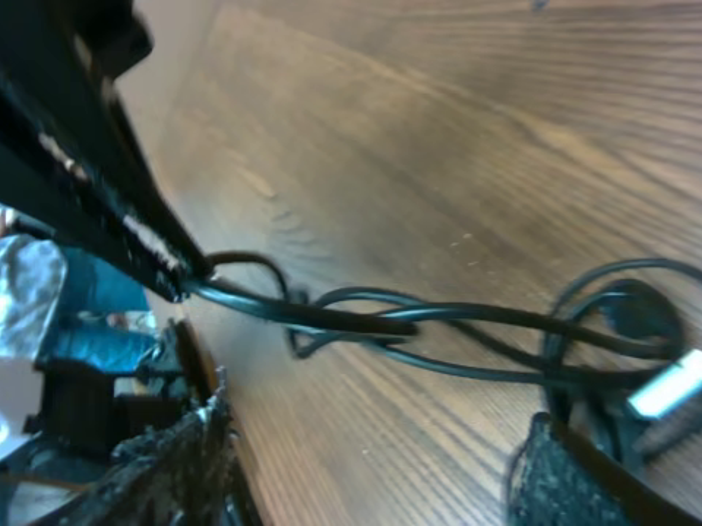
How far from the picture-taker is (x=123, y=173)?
0.112 meters

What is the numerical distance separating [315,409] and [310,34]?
407mm

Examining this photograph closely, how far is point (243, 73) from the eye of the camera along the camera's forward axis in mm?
654

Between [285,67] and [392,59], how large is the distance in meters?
0.194

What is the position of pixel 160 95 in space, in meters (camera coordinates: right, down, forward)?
(-0.333, -0.294, 0.850)

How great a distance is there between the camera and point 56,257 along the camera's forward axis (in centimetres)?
140.1

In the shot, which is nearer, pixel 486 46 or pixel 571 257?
pixel 571 257

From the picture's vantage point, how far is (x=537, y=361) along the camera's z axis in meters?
0.247

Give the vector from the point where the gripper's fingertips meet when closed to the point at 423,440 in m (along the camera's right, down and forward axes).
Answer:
(0.039, 0.076, 0.198)

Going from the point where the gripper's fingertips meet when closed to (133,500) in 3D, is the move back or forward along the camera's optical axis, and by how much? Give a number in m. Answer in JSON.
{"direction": "back", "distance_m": 0.034}

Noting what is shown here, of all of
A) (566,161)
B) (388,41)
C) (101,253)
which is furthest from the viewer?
(388,41)

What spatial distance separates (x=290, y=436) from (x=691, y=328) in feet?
0.980

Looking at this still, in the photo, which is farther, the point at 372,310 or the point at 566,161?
the point at 372,310

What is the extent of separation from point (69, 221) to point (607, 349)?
0.223 metres

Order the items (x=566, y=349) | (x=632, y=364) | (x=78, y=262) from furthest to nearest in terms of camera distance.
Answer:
1. (x=78, y=262)
2. (x=566, y=349)
3. (x=632, y=364)

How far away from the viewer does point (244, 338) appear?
480mm

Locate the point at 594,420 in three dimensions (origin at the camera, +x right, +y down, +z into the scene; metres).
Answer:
(0.116, 0.075, 0.217)

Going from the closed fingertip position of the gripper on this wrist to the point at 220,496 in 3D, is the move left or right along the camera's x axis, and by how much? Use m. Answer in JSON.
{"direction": "left", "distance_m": 0.030}

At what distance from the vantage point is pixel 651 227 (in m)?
0.222

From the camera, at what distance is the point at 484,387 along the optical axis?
26.9cm

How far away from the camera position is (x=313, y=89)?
1.636 ft

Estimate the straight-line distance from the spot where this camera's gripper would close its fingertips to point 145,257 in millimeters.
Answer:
71

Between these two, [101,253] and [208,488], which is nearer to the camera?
[208,488]

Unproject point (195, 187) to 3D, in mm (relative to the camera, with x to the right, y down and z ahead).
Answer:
(-217, -106, 680)

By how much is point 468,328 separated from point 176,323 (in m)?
0.414

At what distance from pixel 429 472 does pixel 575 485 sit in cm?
23.4

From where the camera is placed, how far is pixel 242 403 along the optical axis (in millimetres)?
456
